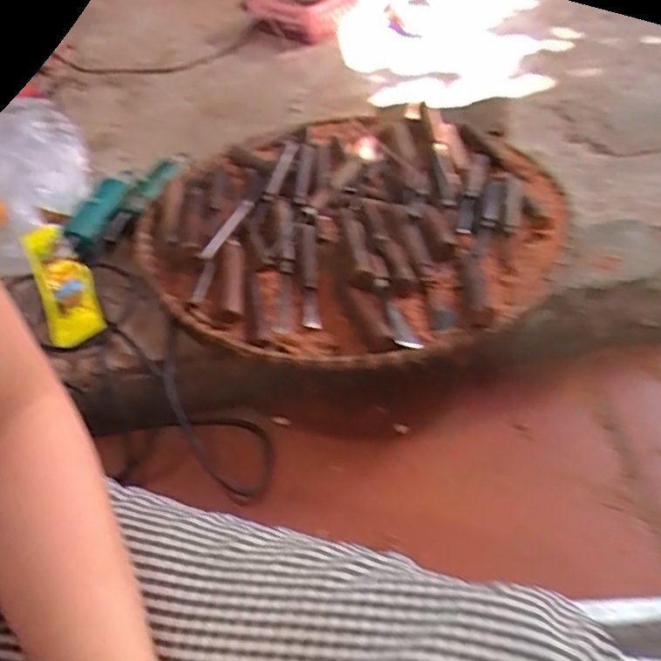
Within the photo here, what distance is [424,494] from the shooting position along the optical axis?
24.60 inches

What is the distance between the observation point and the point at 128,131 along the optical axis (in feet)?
3.610

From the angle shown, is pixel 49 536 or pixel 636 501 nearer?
pixel 49 536

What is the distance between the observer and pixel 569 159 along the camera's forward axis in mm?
997

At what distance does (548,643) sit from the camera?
1.060 ft

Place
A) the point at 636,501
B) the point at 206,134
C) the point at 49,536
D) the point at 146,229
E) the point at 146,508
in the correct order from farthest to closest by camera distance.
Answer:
1. the point at 206,134
2. the point at 146,229
3. the point at 636,501
4. the point at 146,508
5. the point at 49,536

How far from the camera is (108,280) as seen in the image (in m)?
0.706

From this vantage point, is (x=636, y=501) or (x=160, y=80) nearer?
(x=636, y=501)

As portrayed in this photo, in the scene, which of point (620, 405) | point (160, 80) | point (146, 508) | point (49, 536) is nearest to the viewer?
point (49, 536)

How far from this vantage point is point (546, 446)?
2.107 feet

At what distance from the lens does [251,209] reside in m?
0.730

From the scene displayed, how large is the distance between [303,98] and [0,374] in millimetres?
872

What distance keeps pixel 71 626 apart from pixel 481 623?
212 millimetres

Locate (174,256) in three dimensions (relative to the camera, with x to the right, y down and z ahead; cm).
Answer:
(-17.9, -8.5, 70.4)

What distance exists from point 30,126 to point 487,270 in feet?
2.059

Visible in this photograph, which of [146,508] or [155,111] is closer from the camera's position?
[146,508]

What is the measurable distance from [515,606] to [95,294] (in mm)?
549

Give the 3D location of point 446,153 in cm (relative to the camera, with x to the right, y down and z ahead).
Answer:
(15.3, -23.3, 80.4)

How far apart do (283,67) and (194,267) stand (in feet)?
2.243

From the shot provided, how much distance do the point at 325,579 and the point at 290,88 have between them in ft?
3.183

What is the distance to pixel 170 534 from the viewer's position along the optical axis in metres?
0.391

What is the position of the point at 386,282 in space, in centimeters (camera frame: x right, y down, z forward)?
(5.9, -5.0, 64.2)

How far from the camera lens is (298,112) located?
105.4 centimetres
